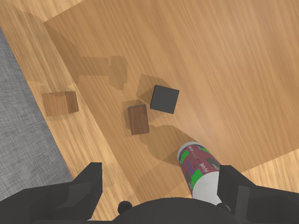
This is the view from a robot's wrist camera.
**In which direction and by how much should the end effector translate sideways to align with the bottle near (200,171)? Give it in millimetres.**
Right 61 millimeters.

**In which direction and by how much should the end effector translate sideways to align with the block near (138,119)? Give it in millimetres.**
Left 26 millimeters.

**how much further does the gripper need to advance to be level with the block near (138,119)
Give it in millimetres.**
Roughly 170 millimeters.

**How much farther forward along the gripper's pointing direction is the bottle near (200,171) than the fingertips? Give it in millimetres.**
Roughly 92 millimeters.

